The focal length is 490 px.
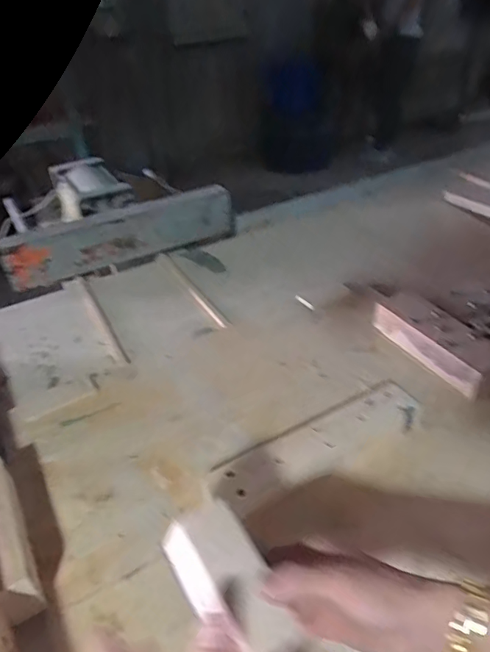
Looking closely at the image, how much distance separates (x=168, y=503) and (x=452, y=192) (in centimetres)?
101.5

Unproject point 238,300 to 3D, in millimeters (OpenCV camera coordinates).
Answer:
(-14, -51, 973)

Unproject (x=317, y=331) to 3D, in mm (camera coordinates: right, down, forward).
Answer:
(128, 11, 860)

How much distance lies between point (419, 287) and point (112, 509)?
31.10 inches

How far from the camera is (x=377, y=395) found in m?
0.67

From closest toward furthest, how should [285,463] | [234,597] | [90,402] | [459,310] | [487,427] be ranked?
[234,597] < [285,463] < [487,427] < [90,402] < [459,310]

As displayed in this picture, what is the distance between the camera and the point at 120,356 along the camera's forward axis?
854mm

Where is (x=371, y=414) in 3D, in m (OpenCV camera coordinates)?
(0.168, 0.118, 0.646)

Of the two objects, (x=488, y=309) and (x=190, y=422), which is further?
(x=488, y=309)

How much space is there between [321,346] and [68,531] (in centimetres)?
47.1

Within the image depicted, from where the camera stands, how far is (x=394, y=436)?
634 millimetres

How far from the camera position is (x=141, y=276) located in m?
1.06

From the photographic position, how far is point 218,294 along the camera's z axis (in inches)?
39.08

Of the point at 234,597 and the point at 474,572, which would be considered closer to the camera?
the point at 234,597

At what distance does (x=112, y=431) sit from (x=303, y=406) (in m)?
0.28

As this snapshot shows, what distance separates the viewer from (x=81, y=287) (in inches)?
40.71

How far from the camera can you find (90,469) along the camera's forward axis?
0.64 meters

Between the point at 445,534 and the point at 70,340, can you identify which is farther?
the point at 70,340

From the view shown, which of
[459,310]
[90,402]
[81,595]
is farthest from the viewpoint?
[459,310]

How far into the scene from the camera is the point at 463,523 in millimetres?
547

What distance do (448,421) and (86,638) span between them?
0.52m

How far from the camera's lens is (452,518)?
55.2 cm

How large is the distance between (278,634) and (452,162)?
4.198ft
